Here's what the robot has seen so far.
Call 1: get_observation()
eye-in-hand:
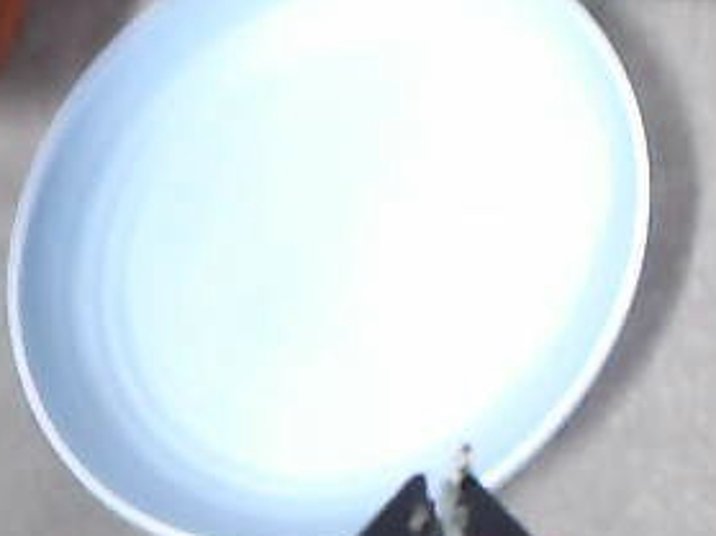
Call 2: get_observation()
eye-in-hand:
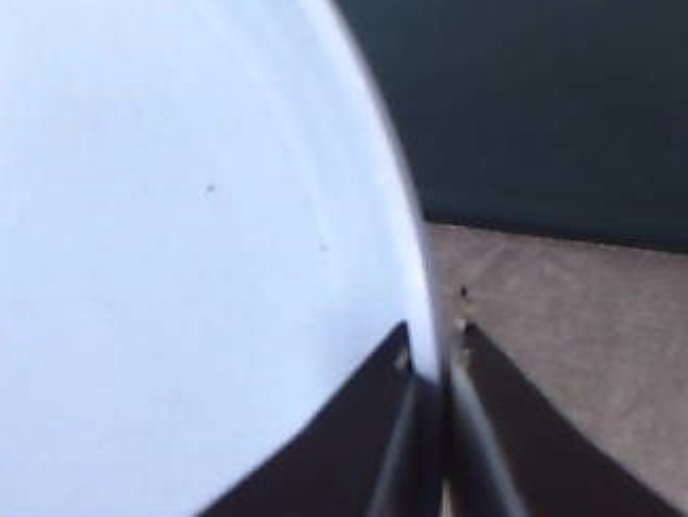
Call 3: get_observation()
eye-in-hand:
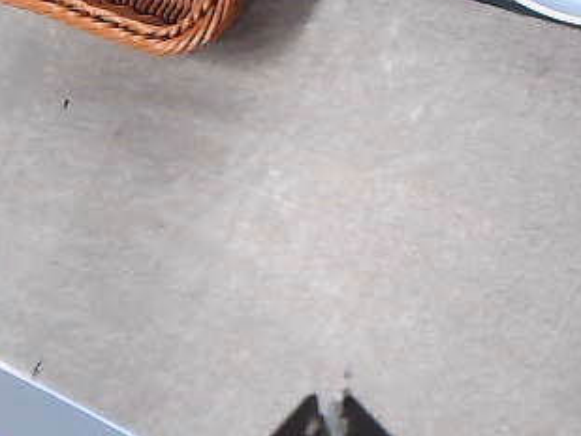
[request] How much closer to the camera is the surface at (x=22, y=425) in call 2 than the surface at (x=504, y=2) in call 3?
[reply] 9.7 inches.
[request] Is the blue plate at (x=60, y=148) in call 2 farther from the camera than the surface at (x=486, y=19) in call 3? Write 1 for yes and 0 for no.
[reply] 0
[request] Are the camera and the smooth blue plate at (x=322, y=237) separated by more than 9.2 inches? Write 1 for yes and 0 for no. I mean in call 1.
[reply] 1
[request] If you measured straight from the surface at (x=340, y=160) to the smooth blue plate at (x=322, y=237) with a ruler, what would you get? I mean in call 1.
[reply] ~1.0 inches.
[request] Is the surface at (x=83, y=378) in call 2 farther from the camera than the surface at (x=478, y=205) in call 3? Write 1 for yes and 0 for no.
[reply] 0
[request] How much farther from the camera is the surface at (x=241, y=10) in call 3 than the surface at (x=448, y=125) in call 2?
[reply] 4.3 inches.
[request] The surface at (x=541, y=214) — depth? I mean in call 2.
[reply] ~13.9 inches.
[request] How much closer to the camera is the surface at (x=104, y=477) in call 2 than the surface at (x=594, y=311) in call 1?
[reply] 5.6 inches.
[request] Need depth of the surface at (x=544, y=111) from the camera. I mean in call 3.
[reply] ~16.4 inches.
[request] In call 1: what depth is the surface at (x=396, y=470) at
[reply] ~12.9 inches.
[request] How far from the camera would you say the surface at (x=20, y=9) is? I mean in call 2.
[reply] ~6.7 inches.
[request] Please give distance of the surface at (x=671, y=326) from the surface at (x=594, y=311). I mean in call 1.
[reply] ~0.9 inches.
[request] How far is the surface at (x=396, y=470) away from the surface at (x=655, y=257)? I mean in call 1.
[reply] ~3.8 inches.
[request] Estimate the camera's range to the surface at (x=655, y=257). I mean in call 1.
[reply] ~12.7 inches.
